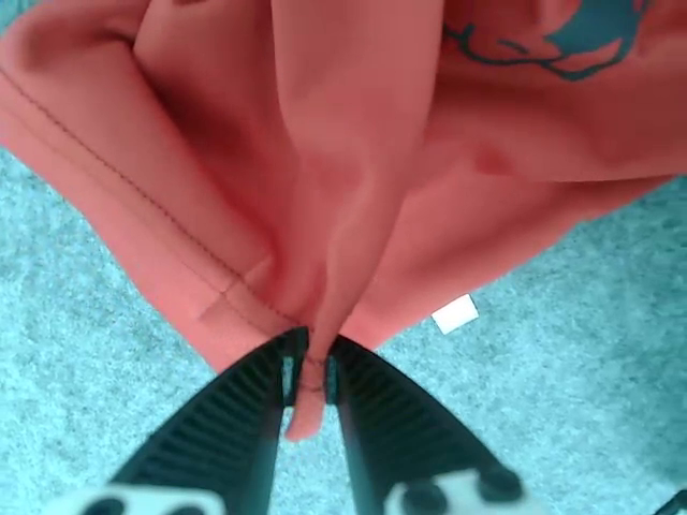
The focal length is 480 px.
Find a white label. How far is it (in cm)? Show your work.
Location: (456, 313)
Opposite edges: (436, 325), (475, 304)
Span in pixels = √((475 - 436)² + (325 - 304)²) = 44 px
True span ≈ 1.6 cm
Distance = focal length · true span / span in pixels = 480 · 1.6 / 44 = 17.5 cm
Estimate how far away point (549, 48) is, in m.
0.133
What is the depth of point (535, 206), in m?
0.148
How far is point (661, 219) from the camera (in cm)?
16.1
